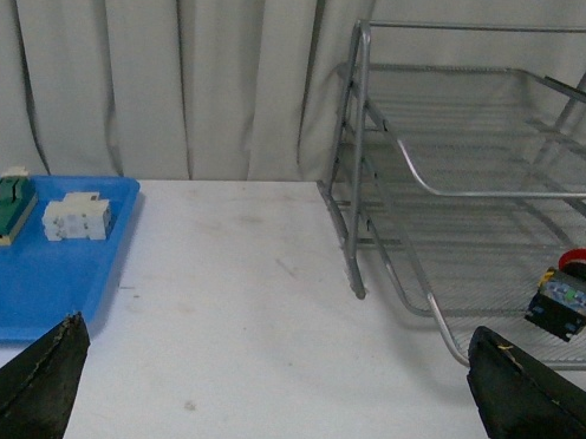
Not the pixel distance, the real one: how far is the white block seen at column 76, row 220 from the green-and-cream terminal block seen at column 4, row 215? About 95 millimetres.
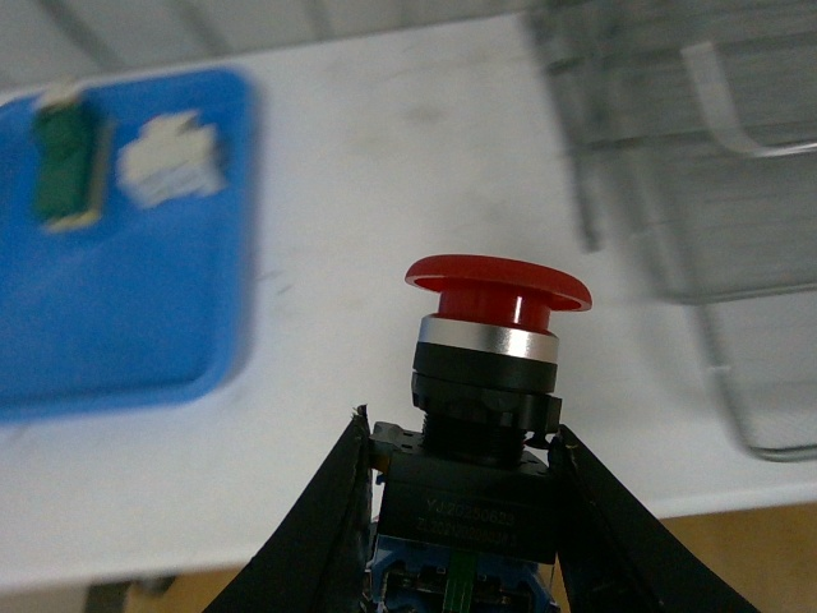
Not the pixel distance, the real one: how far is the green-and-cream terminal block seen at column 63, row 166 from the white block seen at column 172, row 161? About 112 millimetres.
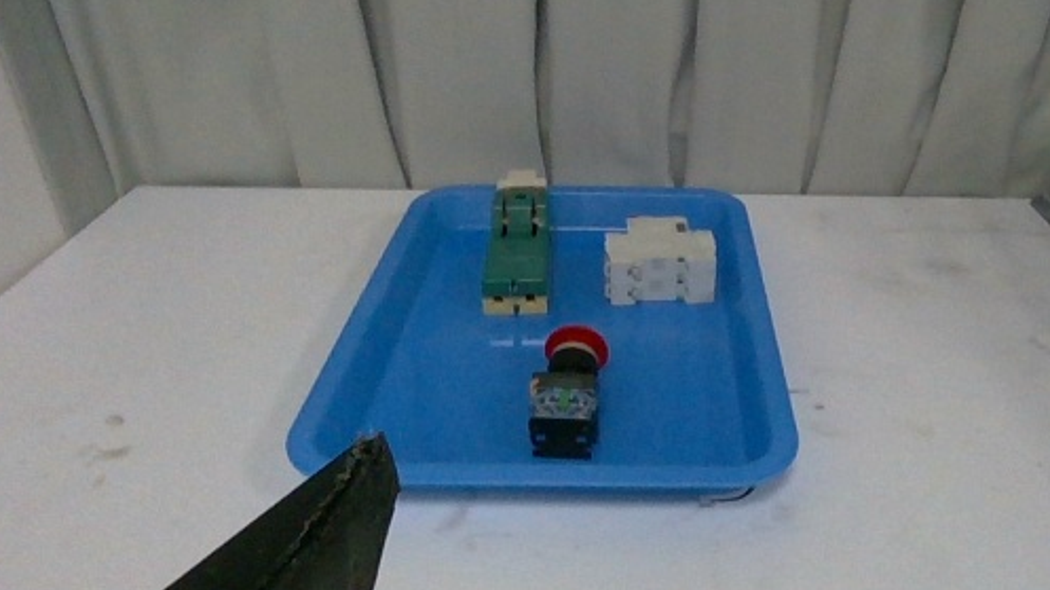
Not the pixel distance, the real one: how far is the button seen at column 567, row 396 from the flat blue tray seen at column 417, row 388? About 107 millimetres.
